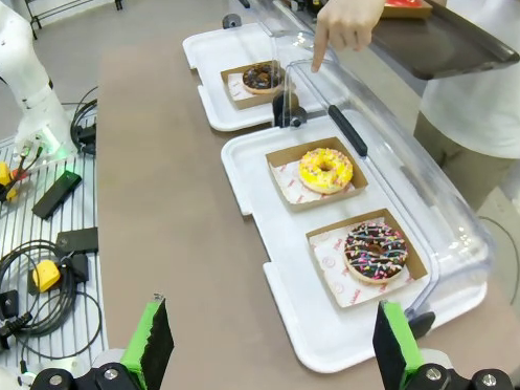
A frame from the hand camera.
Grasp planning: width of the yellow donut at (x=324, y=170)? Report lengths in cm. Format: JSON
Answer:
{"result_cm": 9.0}
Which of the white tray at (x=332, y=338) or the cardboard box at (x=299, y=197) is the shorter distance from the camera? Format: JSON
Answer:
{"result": "white tray"}
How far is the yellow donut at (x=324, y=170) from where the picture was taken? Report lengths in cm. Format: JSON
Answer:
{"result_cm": 65.5}
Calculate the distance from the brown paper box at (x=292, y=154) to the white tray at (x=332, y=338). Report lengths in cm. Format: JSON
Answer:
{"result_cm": 34.0}
